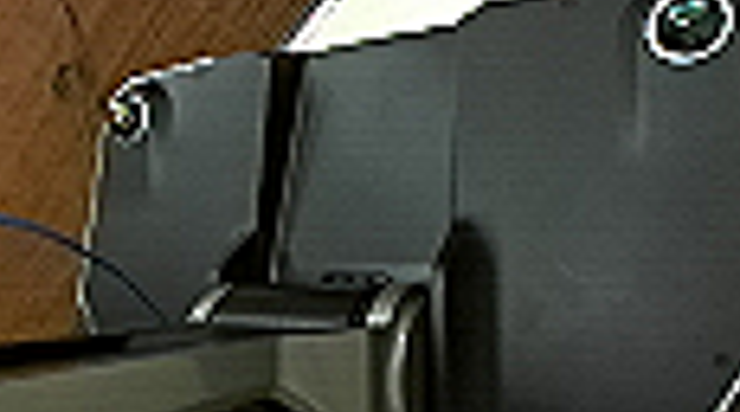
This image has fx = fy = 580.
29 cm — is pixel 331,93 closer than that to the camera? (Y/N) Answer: N
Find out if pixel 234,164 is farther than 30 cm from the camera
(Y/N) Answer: Y
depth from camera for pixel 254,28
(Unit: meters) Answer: 0.958 m
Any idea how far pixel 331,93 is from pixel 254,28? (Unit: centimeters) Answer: 43.0 cm
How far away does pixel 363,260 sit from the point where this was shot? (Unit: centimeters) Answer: 51.8 cm
